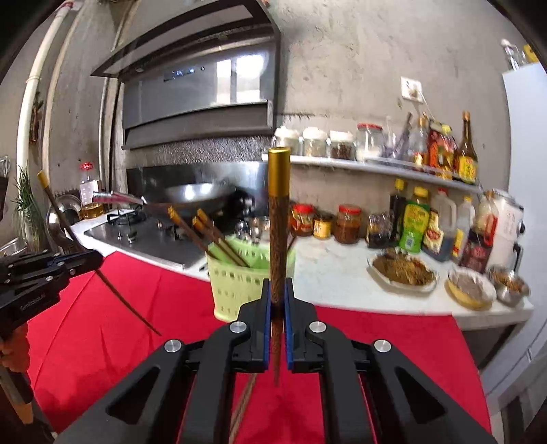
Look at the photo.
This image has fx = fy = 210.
(1) Length of the straight line joining pixel (177, 209) and pixel (338, 60), in centimeters? A rough figure will do. Leave out the unit.
Solution: 78
(2) Which has the larger distance to the camera, pixel (129, 175) or pixel (177, 209)?
Solution: pixel (129, 175)
(3) Compute the depth of pixel (388, 163) in camera coordinates. (Unit: centimeters) A rough figure will do. Leave out the unit.
Solution: 57
(4) From the camera, how far is pixel (269, 404), in centimeters? A rough figure will do. Leave out the unit.
Solution: 21
(5) Using depth, how far is pixel (405, 107) from pixel (129, 175), in centimeters? A rough figure will do. Leave out the unit.
Solution: 144
(6) Depth of pixel (338, 60) from the viewer, in centimeters? A rough figure will do. Leave out the unit.
Solution: 57
